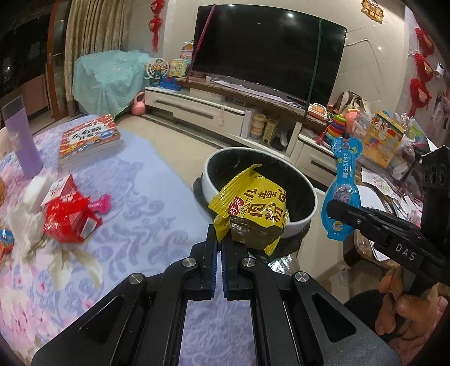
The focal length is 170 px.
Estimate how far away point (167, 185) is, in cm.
27.1
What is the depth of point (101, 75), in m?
1.23
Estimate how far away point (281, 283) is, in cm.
6.8
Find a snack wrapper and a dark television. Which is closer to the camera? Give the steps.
Snack wrapper: at (249, 207), depth: about 9.9 cm
Dark television: at (267, 46), depth: about 91.5 cm
Depths: 9.9 < 91.5
Closer: snack wrapper
